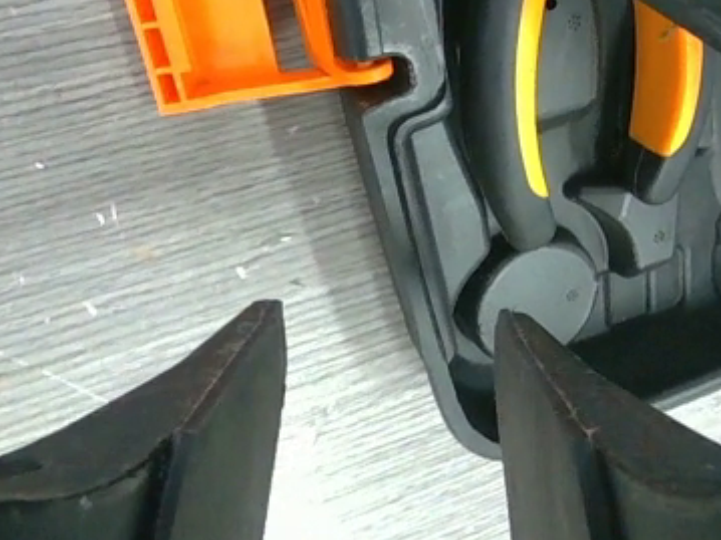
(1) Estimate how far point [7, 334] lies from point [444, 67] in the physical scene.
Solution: approx. 112 millimeters
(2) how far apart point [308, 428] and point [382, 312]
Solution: approx. 39 millimeters
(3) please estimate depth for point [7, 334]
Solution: approx. 178 millimeters
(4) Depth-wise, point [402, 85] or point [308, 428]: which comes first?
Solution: point [402, 85]
